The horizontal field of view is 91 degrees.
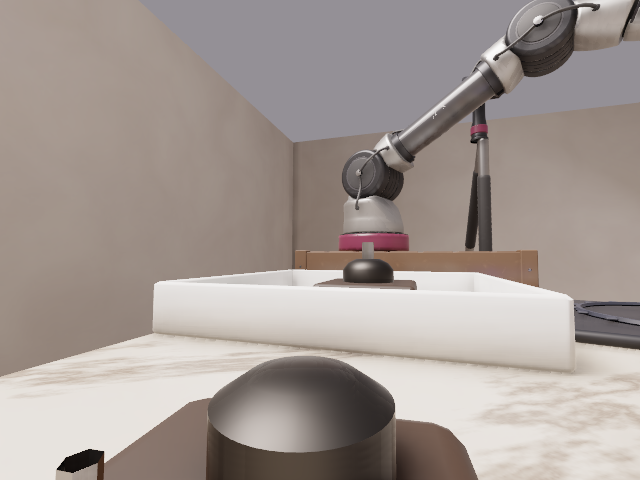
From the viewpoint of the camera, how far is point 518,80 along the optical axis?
63.9 cm

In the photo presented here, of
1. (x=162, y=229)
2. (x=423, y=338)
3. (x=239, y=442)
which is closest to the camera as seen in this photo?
(x=239, y=442)

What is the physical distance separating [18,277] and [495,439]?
0.97 meters

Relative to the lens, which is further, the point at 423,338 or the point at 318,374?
the point at 423,338

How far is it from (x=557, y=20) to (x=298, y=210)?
6.066ft

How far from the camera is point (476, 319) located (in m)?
0.24

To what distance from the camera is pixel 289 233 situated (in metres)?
2.25

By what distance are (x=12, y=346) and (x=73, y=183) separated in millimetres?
417

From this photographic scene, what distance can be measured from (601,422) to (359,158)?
688 millimetres

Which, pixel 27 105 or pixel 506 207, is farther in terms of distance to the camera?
pixel 506 207

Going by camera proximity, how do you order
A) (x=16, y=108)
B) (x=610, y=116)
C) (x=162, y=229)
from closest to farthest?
(x=16, y=108)
(x=162, y=229)
(x=610, y=116)

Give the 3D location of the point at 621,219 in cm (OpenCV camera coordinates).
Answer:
(165.4, -11.2, 171.8)

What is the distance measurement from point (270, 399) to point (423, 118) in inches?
29.73

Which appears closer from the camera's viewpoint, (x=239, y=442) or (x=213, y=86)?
(x=239, y=442)

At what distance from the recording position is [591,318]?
359 millimetres

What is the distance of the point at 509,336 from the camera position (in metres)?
0.23

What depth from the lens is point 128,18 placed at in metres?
1.01

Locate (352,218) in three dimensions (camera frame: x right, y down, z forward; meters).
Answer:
(0.080, -0.053, 0.768)

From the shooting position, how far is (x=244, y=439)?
6.0cm

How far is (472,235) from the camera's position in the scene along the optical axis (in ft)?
3.87

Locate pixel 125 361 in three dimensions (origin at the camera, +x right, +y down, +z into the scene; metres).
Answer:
(-0.152, 0.095, 0.245)

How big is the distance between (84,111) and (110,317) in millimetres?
595

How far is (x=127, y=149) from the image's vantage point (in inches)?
39.43
